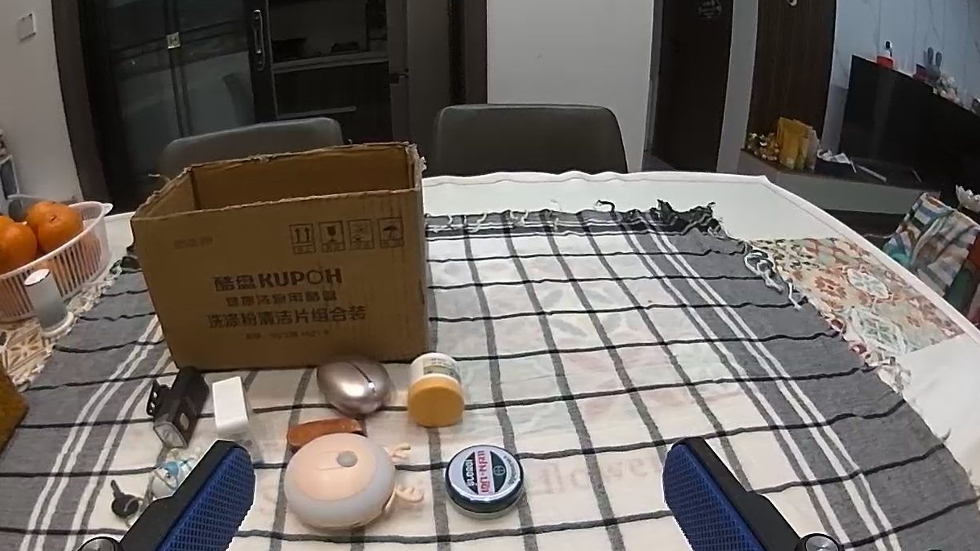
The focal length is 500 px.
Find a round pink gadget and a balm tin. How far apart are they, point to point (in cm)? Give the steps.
Round pink gadget: at (339, 483), depth ≈ 26.9 cm
Balm tin: at (484, 479), depth ≈ 28.6 cm
Gap in the image plane ≈ 8.5 cm
Depth gap = 28.6 − 26.9 = 1.7 cm
Total distance = √(gap in the image plane² + depth gap²) = √(8.5² + 1.7²) = 8.7 cm
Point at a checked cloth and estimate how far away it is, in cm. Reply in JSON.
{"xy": [611, 391], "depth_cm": 37.5}
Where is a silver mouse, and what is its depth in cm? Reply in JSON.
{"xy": [353, 387], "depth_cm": 35.2}
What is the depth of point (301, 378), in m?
0.395
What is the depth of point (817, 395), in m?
0.347
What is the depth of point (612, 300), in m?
0.486
